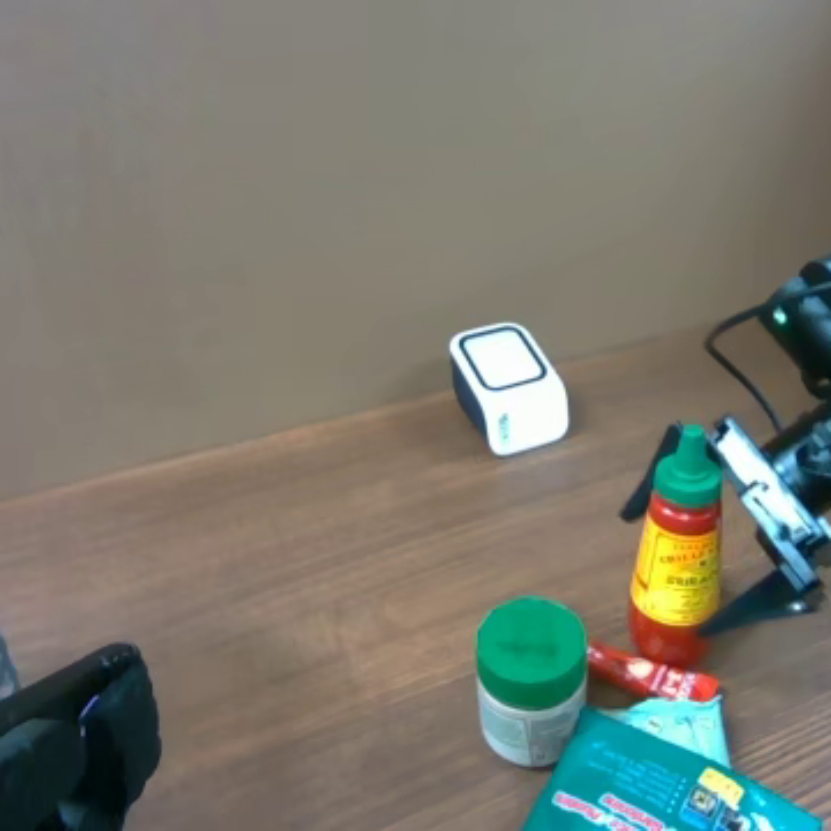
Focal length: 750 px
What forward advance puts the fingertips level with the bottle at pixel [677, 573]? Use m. 0.314 metres
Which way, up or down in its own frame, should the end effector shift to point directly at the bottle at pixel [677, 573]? down
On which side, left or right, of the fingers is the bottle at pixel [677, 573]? right
